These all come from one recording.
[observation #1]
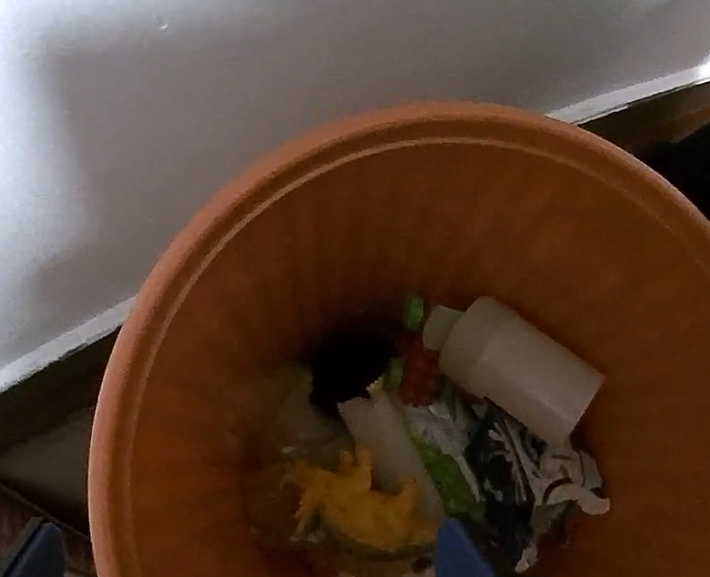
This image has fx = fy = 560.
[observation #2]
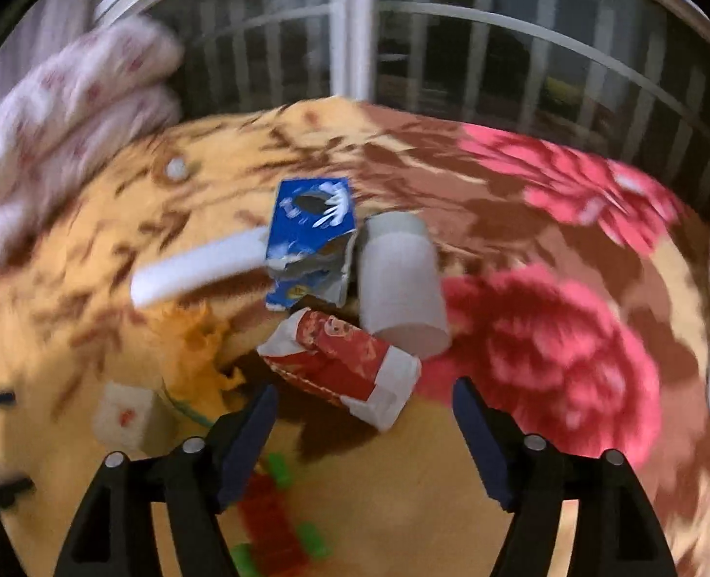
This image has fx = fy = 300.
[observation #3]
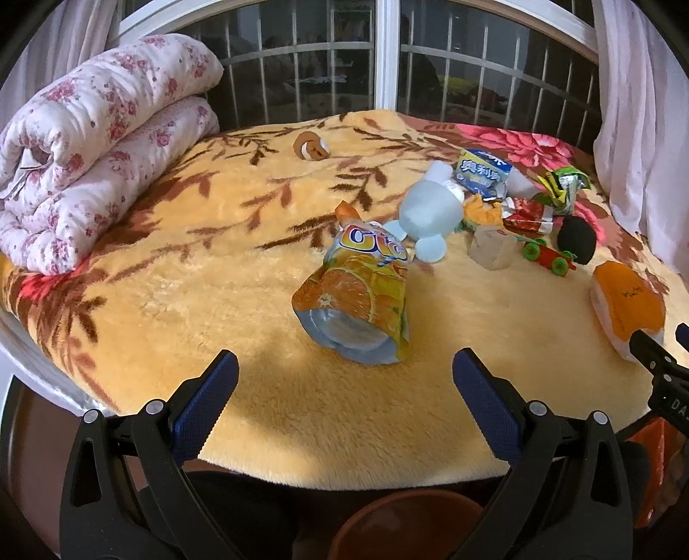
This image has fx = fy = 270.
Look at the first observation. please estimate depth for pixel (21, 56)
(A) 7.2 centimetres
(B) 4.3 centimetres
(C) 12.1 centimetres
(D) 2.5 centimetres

(C)

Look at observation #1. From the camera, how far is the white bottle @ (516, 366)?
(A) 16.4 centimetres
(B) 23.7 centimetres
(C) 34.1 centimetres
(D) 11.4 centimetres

(B)

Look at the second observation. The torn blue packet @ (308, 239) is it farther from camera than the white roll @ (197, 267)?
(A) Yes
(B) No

(B)

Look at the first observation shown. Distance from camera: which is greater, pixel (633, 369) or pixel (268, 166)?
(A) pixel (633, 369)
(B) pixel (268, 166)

(A)

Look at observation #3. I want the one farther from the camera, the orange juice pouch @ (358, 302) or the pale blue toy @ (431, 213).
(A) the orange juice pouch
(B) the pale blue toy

(B)

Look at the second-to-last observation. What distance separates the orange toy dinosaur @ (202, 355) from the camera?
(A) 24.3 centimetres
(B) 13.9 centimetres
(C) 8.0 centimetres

(B)

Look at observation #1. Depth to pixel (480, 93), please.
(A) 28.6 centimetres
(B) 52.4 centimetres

(A)

